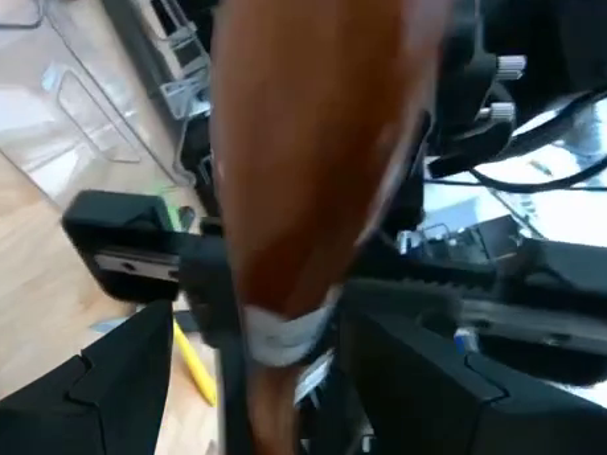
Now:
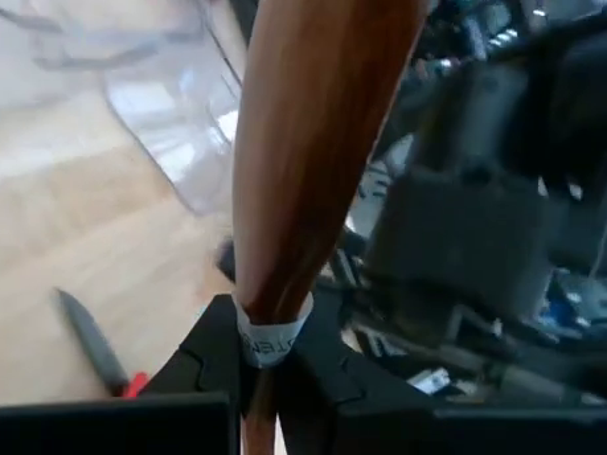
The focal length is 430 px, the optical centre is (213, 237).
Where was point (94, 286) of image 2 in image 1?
out of view
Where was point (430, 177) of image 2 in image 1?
moved
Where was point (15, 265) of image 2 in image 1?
out of view
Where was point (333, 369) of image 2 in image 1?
on the gripper
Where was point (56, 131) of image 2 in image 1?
out of view
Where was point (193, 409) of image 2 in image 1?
on the gripper
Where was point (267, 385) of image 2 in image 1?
on the gripper
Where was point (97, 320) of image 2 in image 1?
out of view
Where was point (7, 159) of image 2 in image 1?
out of view
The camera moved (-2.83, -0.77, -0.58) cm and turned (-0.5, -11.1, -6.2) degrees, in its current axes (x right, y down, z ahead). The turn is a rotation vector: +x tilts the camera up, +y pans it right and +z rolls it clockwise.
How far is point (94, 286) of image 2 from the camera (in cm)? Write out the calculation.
In image 1: out of view, so can't triangulate
Depth ≈ 27.2 cm
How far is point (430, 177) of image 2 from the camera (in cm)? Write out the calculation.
In image 1: it moved, so can't triangulate
Depth ≈ 12.4 cm
